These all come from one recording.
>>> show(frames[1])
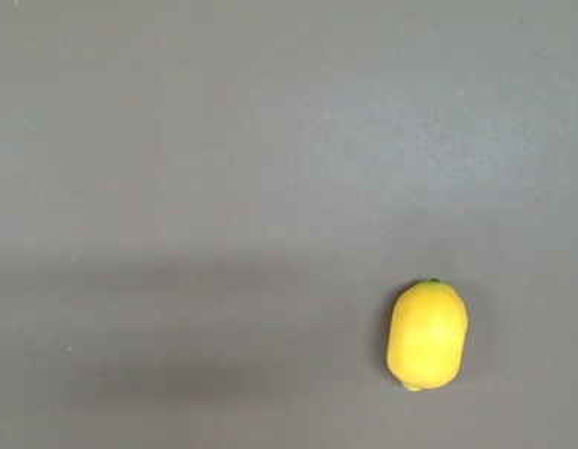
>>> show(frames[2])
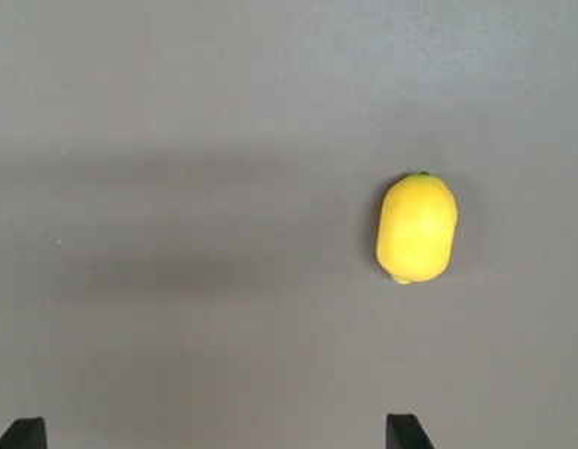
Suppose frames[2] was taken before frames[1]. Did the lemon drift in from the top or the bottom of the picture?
the top

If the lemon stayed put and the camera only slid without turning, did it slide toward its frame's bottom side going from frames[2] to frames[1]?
no

